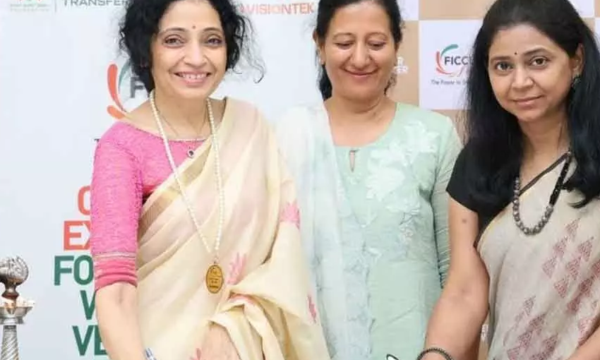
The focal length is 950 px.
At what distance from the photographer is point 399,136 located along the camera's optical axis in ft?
8.17

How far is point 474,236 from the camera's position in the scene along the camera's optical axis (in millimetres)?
2255

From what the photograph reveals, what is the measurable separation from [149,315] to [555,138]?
1.00 metres

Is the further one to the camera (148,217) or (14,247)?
(14,247)

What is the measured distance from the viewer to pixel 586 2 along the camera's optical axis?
11.0 feet

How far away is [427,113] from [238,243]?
0.71m

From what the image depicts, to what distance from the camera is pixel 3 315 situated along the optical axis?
1.86 m

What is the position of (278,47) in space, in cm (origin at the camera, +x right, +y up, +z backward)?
(-8, 49, -354)

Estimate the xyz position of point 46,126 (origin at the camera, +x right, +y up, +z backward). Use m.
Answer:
(-0.94, 0.20, -3.56)

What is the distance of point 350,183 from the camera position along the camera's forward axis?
2473 millimetres

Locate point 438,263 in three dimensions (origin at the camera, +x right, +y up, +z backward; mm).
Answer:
(362, -220, -2475)

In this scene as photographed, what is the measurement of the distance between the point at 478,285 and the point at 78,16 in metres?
2.02

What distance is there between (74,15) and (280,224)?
1716 millimetres

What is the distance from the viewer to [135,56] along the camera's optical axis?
2248 millimetres

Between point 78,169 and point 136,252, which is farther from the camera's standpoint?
point 78,169

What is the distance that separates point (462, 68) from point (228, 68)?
1309 mm

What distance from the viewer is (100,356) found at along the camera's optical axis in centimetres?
352

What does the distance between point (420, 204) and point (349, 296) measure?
30cm

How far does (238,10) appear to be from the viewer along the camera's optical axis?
2488mm

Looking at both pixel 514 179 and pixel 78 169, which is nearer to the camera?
pixel 514 179

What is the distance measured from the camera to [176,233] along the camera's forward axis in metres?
2.14
